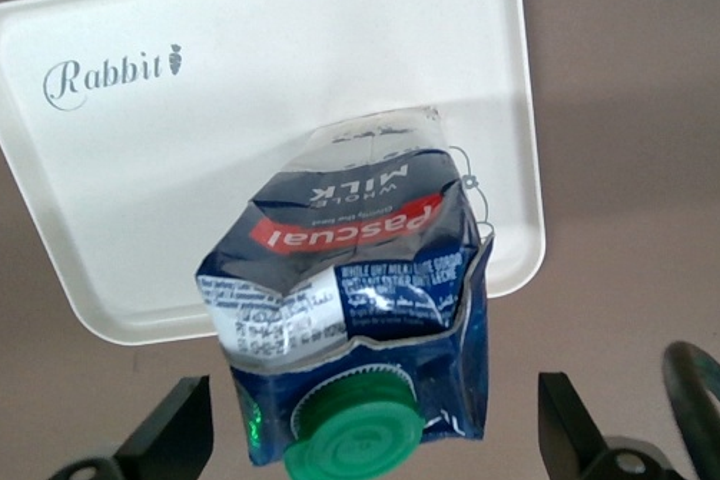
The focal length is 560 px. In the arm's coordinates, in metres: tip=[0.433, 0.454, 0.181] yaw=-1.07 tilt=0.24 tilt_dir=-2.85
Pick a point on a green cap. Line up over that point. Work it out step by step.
Green cap: pixel (354, 439)
Spot straight below the gripper: (375, 383)
Offset right in the picture ~ -0.002 m
Offset up in the picture ~ 0.011 m (measured parallel to the ground, though from here the point appears below the landing spot)
Picture right, in the arm's axes = (cos(yaw), sin(yaw)) = (cos(-1.07), sin(-1.07)) = (0.480, -0.877)
Picture up, in the arm's axes = (-sin(yaw), cos(yaw)) = (0.877, 0.480)
Move = offset right * picture right + offset up * picture up = -0.002 * (0.480, -0.877) + 0.011 * (0.877, 0.480) = (0.009, 0.007) m
Goal = tip + move = (0.433, 0.454) + (0.009, 0.007) = (0.442, 0.461) m
Distance to move = sqrt(0.009**2 + 0.007**2) = 0.011 m
Already lined up (within 0.02 m)? 0.011 < 0.02, so yes
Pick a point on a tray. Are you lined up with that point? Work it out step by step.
Tray: pixel (165, 121)
Spot straight below the gripper: (375, 383)
Offset right in the picture ~ -0.138 m
Offset up in the picture ~ 0.038 m
Picture right, in the arm's axes = (cos(yaw), sin(yaw)) = (cos(-1.07), sin(-1.07)) = (0.480, -0.877)
Picture up, in the arm's axes = (-sin(yaw), cos(yaw)) = (0.877, 0.480)
Move = offset right * picture right + offset up * picture up = -0.138 * (0.480, -0.877) + 0.038 * (0.877, 0.480) = (-0.033, 0.139) m
Goal = tip + move = (0.433, 0.454) + (-0.033, 0.139) = (0.400, 0.593) m
Distance to move = sqrt((-0.033)**2 + 0.139**2) = 0.143 m
Lined up (within 0.02 m)? 0.143 >= 0.02, so no
